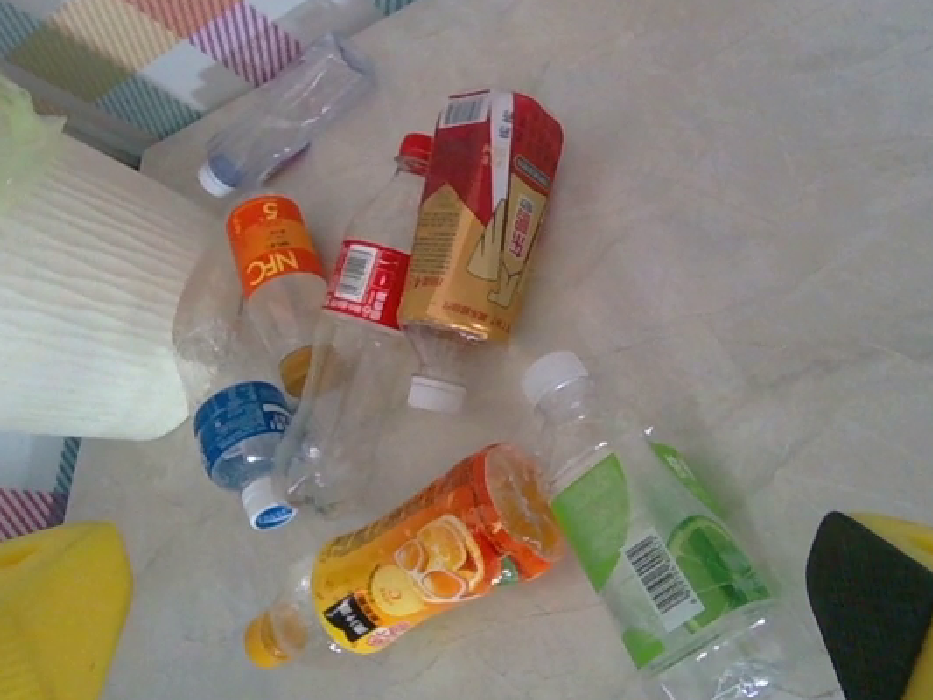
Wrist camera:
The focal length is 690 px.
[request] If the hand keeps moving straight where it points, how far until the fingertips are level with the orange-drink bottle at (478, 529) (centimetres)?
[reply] 16.2cm forward.
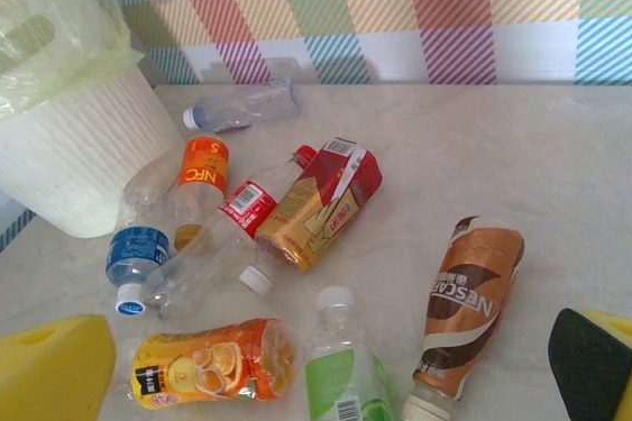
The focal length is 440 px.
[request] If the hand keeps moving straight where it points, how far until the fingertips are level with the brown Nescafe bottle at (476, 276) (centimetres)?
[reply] 19.3cm forward.
